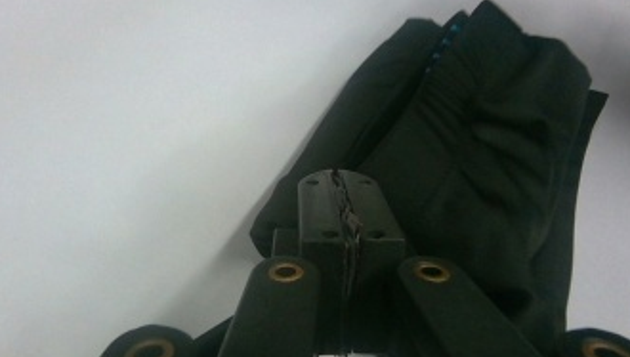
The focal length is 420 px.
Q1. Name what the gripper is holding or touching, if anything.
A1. Dark folded fabric

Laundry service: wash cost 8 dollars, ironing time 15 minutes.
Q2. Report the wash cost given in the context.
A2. 8 dollars

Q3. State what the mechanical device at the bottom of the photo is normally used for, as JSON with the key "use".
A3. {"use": "gripping and picking up objects"}

Q4. Can you tell how far the point at (x=58, y=270) is from the camera? (Unit: cm)
A4. 16.0

Q5. camera distance: the point at (x=361, y=321) less than the point at (x=583, y=212)? Reply YES or NO.
A5. YES

Q6. From the camera, how far is the cloth at (x=485, y=136)? (Unit: cm)
A6. 20.6

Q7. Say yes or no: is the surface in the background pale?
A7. Yes

